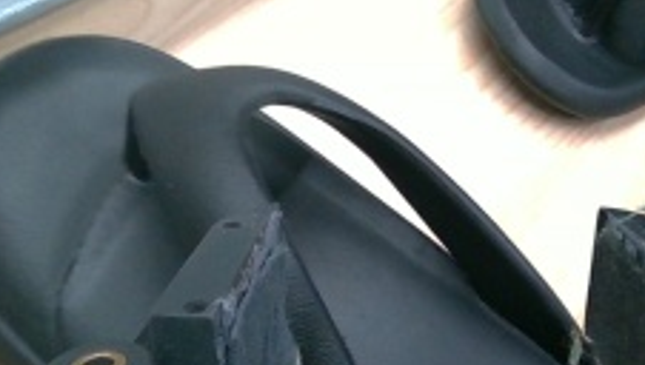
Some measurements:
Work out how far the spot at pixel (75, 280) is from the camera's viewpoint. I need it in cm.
It's about 18 cm away.
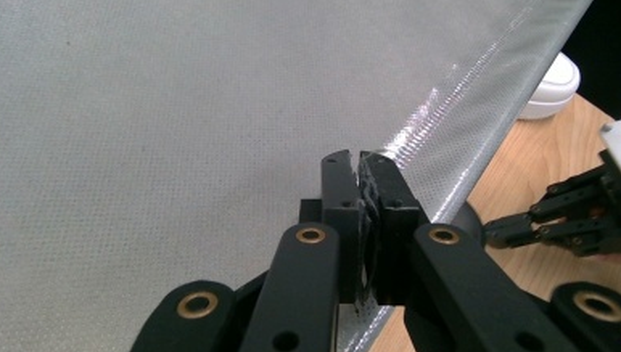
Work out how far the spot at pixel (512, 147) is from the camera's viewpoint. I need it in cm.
It's about 40 cm away.
